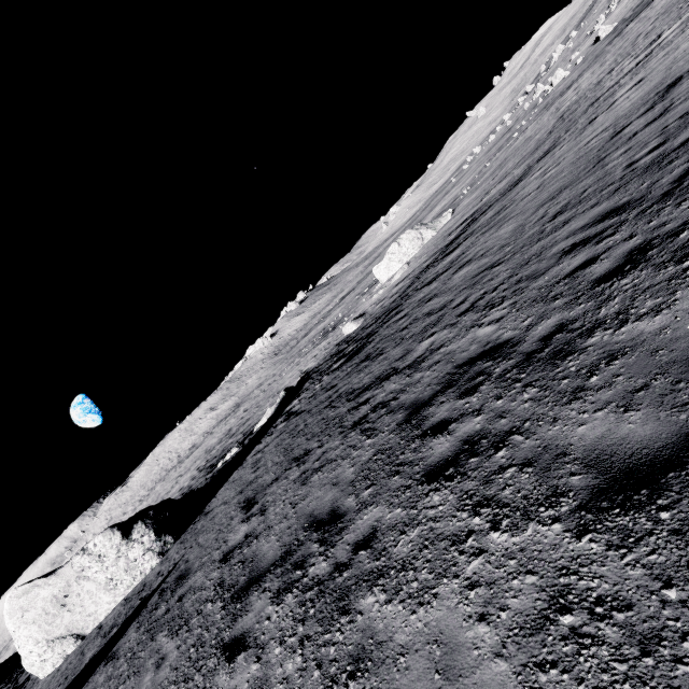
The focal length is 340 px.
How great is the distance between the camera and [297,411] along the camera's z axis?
16188 mm

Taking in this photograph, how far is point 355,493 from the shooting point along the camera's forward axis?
18.7 feet

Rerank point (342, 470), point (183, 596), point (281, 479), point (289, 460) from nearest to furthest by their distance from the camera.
point (342, 470), point (183, 596), point (281, 479), point (289, 460)

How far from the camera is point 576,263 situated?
665cm

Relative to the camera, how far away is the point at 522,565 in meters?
2.76

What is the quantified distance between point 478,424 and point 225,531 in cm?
780

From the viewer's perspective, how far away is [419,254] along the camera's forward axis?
2991cm

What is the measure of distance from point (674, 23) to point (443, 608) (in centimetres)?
2855

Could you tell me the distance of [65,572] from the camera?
37.0 feet

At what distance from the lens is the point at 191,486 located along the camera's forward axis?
2933 cm

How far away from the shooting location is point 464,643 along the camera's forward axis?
2.61 m

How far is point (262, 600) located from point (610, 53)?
4174cm

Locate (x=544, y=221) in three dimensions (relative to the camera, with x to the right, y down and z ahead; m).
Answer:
(6.14, -3.79, 10.59)

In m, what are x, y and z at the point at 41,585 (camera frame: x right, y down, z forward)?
(-9.64, 7.65, 10.95)

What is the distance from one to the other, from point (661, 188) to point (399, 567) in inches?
314

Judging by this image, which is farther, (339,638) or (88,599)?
(88,599)

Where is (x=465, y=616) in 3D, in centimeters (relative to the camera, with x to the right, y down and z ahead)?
(97, 218, 277)

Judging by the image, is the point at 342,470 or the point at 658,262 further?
the point at 342,470

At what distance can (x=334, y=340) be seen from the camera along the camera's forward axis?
30.5m

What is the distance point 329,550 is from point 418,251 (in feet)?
100

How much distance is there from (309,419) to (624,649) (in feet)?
37.4

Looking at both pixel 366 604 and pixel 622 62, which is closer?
pixel 366 604

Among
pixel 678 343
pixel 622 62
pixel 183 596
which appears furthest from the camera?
pixel 622 62
